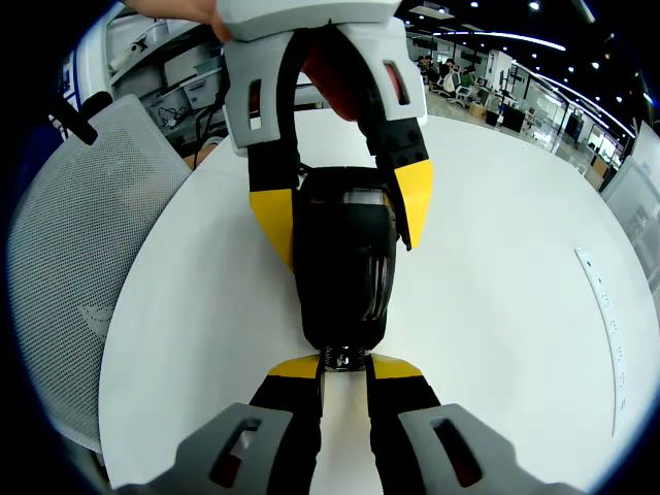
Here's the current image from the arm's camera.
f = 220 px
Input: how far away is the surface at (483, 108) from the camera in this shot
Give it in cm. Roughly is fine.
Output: 287 cm
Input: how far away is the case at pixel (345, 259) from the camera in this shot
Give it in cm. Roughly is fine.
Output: 9 cm
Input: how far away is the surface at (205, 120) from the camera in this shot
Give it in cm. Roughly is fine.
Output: 81 cm
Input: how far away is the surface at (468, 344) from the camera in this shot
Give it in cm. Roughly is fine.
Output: 12 cm
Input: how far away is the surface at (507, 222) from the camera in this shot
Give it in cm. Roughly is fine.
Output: 20 cm
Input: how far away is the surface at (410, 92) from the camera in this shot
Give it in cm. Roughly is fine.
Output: 8 cm
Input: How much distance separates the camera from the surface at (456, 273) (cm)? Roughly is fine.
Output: 16 cm
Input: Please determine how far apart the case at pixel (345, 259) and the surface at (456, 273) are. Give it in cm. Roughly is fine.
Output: 12 cm
